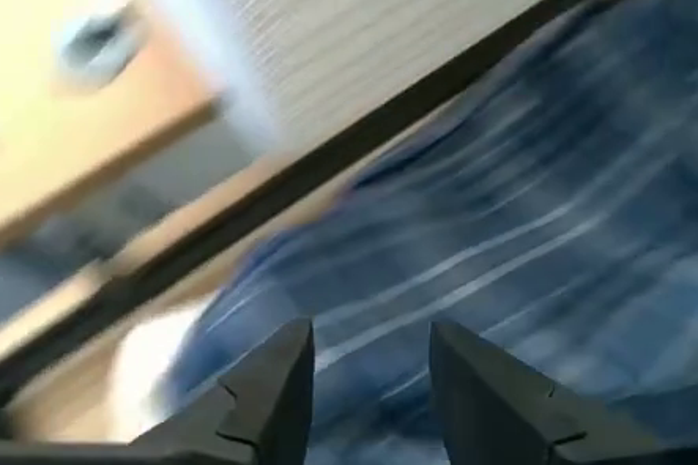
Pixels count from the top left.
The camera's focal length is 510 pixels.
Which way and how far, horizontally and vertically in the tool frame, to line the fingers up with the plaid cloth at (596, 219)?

15.5 centimetres right and 3.2 centimetres down

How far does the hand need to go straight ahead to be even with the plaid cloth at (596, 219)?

~21.1 centimetres

